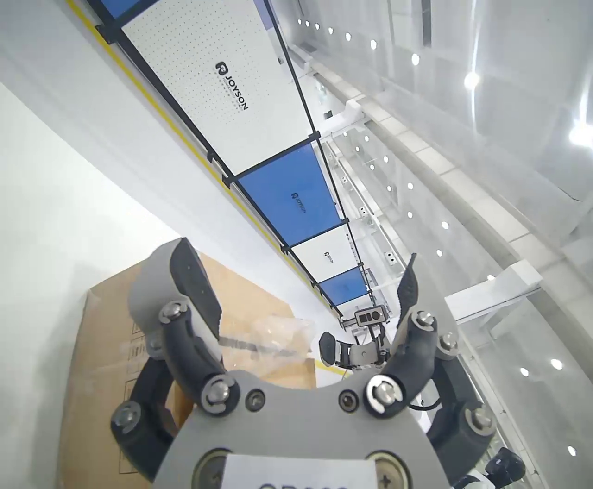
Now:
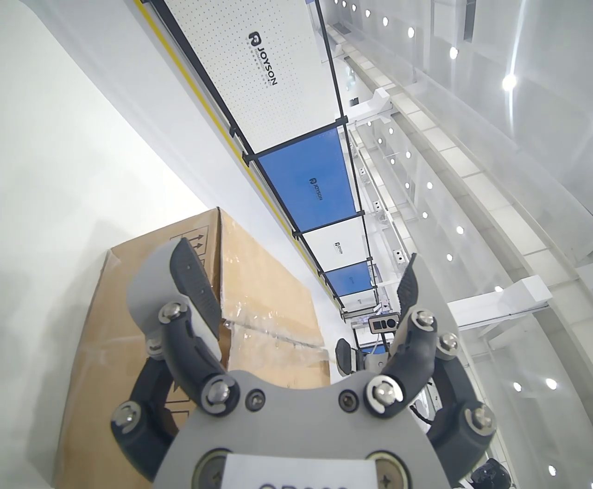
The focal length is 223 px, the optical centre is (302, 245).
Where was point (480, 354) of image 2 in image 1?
[483, 345]
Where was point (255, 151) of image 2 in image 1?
[235, 173]
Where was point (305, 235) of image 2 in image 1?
[293, 249]
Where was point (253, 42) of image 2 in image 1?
[220, 72]
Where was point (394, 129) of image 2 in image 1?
[369, 136]
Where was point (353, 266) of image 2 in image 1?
[345, 273]
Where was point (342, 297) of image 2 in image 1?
[339, 306]
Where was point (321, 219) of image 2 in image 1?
[308, 231]
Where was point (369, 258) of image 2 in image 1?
[360, 263]
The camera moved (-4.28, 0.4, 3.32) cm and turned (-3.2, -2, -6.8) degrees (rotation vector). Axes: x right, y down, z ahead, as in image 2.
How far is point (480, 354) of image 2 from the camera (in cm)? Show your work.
Match in image 1: (483, 345)
Lens distortion: too large to triangulate
Depth by eye ≈ 631.4 cm
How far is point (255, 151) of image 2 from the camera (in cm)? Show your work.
Match in image 1: (235, 173)
Lens distortion: small
Corrected for the turn = (235, 173) rotated by (3.2, 2, 6.8) degrees = (252, 153)
Shift in x = 252 − 255 = -3 px, too small to triangulate
Depth by eye ≈ 245.0 cm
